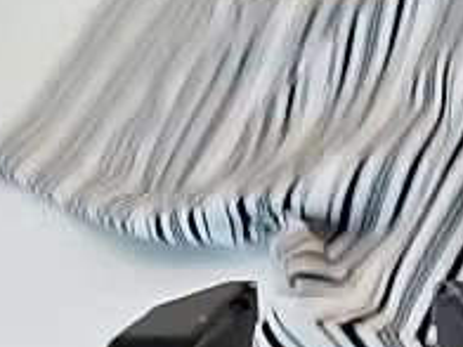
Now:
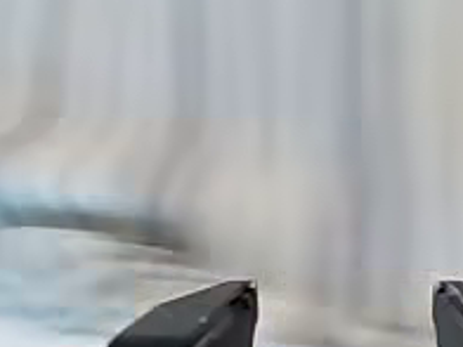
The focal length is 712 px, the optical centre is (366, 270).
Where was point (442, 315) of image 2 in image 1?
on the gripper
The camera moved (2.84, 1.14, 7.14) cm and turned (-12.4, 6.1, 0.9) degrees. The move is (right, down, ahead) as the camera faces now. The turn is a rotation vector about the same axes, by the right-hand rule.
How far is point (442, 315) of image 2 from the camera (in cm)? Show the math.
In image 1: it moves with the camera, so can't triangulate
Estimated depth ~ 9.2 cm
